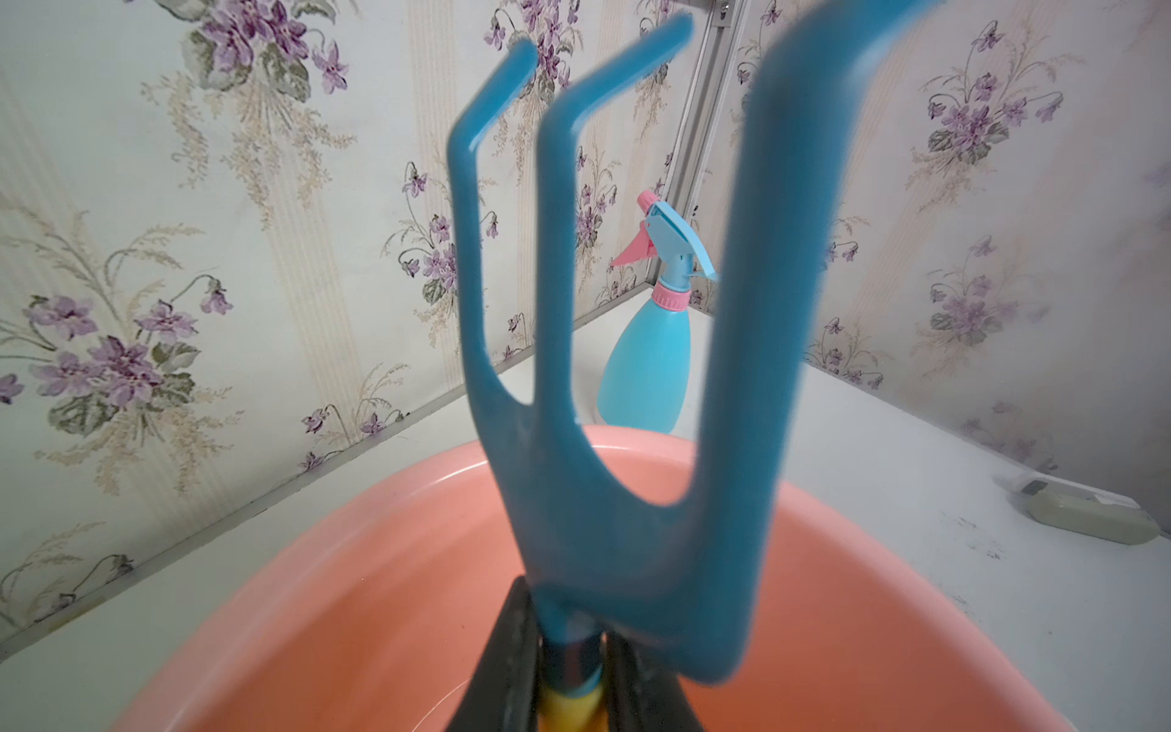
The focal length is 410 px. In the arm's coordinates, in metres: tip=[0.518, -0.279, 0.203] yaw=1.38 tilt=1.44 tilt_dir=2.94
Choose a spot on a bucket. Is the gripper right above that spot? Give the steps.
Bucket: pixel (347, 638)
Spot straight below the gripper: below the picture
Offset right in the picture ≈ -0.060 m
Offset up in the picture ≈ 0.003 m
Picture right, in the arm's axes = (cos(yaw), sin(yaw)) = (cos(1.38), sin(1.38)) = (0.190, 0.982)
Picture up, in the arm's axes = (-sin(yaw), cos(yaw)) = (-0.982, 0.190)
Move = offset right * picture right + offset up * picture up = -0.060 * (0.190, 0.982) + 0.003 * (-0.982, 0.190) = (-0.014, -0.058) m
New position = tip + move = (0.518, -0.279) + (-0.014, -0.058) = (0.504, -0.337) m
Distance to move = sqrt((-0.014)^2 + (-0.058)^2) = 0.060 m
Lined up (within 0.02 m)? 0.060 >= 0.02, so no
